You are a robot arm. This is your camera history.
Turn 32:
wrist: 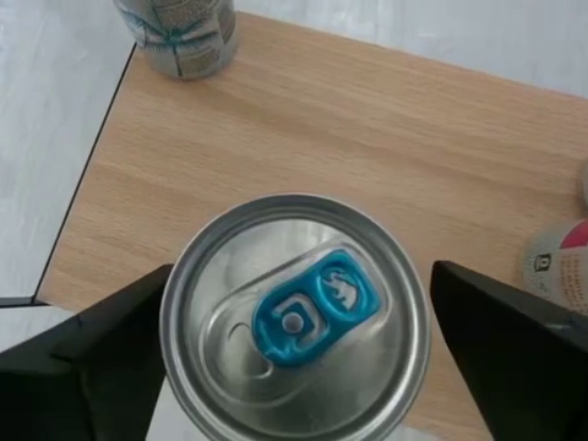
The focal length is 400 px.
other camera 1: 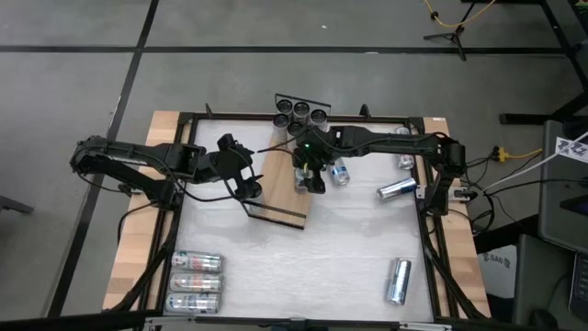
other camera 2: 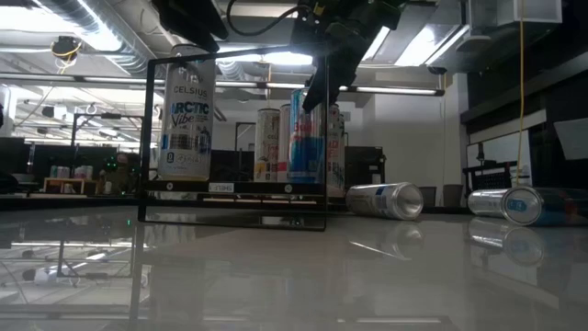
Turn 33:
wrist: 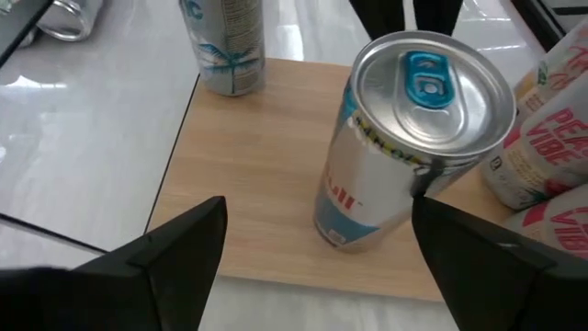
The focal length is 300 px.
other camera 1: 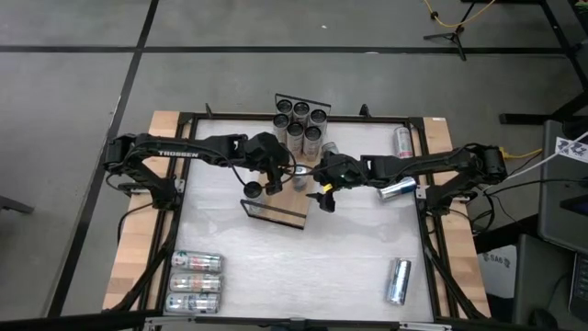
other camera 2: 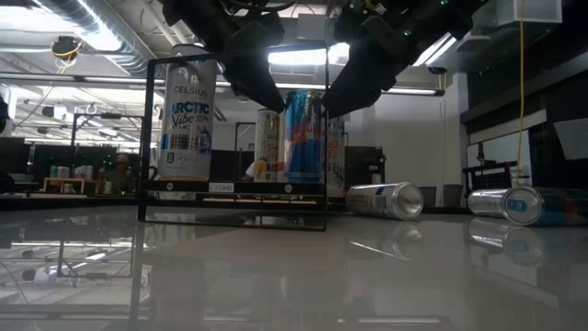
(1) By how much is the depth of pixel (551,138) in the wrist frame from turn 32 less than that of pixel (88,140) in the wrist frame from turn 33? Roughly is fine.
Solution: 6 centimeters
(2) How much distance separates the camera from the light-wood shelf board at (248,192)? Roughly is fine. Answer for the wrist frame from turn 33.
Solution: 22 centimeters
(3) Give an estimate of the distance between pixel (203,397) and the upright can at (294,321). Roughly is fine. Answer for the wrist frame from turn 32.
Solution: 2 centimeters
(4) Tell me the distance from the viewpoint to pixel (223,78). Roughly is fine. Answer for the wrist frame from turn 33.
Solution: 23 centimeters
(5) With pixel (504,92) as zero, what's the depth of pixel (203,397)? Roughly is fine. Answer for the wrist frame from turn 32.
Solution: -15 centimeters
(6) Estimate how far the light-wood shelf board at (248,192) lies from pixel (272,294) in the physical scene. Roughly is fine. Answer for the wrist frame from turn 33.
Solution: 8 centimeters
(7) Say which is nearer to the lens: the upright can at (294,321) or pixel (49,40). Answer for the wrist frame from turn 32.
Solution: The upright can at (294,321)
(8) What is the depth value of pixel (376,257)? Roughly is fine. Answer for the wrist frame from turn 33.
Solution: 20 centimeters
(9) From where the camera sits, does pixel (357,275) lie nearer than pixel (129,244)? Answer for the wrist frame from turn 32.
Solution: Yes
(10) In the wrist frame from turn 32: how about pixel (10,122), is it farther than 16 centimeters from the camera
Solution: Yes
